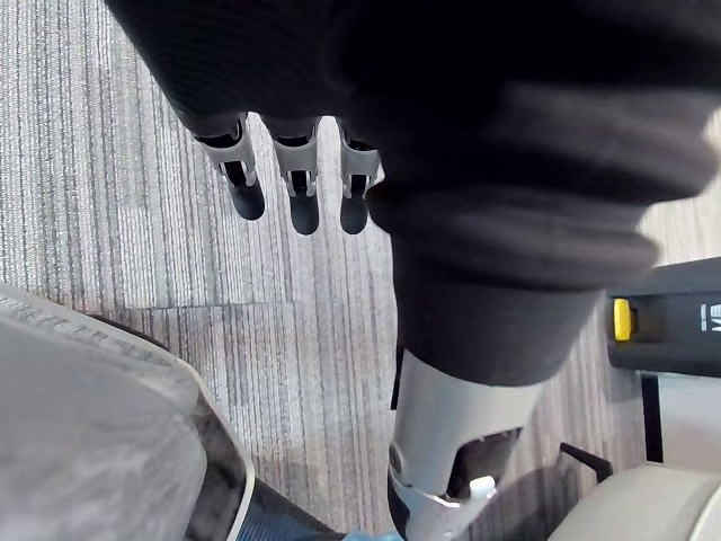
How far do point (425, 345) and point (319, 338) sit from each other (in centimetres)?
38.9

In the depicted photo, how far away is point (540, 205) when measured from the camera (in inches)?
1.97

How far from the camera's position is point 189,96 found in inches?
2.91

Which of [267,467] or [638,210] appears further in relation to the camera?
[267,467]

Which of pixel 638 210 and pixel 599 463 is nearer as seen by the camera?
pixel 638 210

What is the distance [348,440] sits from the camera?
45.7 cm

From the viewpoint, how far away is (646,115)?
0.042 meters

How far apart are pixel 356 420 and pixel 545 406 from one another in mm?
494

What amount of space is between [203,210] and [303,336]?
18.9 cm

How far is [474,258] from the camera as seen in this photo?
0.178ft

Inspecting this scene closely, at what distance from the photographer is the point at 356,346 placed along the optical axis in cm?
47.6

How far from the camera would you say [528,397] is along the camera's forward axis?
0.239 feet

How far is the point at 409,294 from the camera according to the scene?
0.222 feet

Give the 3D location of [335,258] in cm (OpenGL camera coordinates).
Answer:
(-4.7, 3.1, -47.0)

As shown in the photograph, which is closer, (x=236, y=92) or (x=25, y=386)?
(x=236, y=92)

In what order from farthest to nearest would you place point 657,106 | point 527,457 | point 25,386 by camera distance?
point 527,457 → point 25,386 → point 657,106

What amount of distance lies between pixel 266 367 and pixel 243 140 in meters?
0.330

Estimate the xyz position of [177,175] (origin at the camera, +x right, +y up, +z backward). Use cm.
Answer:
(-20.9, 11.5, -37.3)

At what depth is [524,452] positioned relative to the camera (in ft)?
2.244

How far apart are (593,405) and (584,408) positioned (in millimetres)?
55

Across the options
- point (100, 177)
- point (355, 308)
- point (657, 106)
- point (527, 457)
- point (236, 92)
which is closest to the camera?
point (657, 106)

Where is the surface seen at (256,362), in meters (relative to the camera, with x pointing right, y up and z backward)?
(-0.132, -0.095, -0.398)

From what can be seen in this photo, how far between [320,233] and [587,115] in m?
0.432
